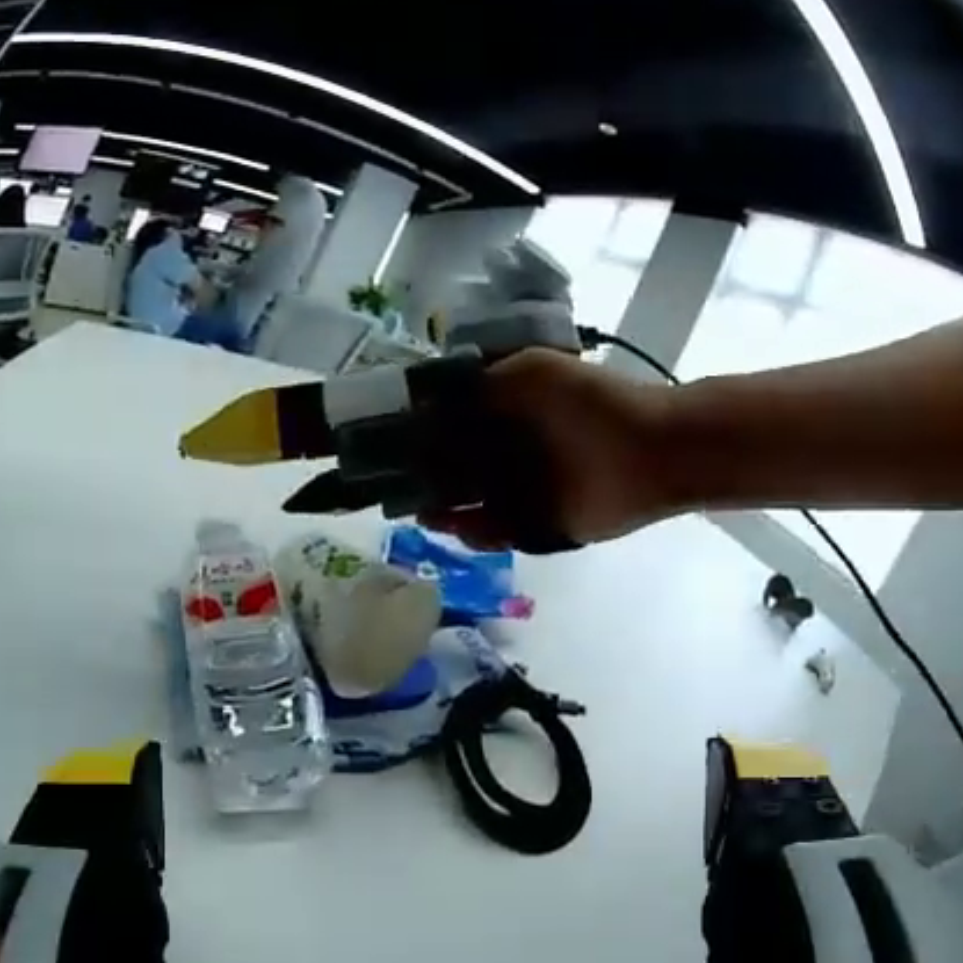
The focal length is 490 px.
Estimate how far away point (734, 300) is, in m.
2.319
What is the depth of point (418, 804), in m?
0.222
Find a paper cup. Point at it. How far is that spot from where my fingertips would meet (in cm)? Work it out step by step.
Where the fingertips would meet: pixel (407, 728), depth ≈ 12.4 cm
Paper cup: pixel (363, 616), depth ≈ 22.7 cm
Ahead = object depth - fingertip depth = 22.7 - 12.4 = 10.3 cm
Right of the fingertips ≈ -2.3 cm
Down from the fingertips ≈ -1.5 cm
Distance = √(ahead² + right² + down²) = √(10.3² + (-2.3)² + (-1.5)²) = 10.7 cm
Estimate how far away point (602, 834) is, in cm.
23.9
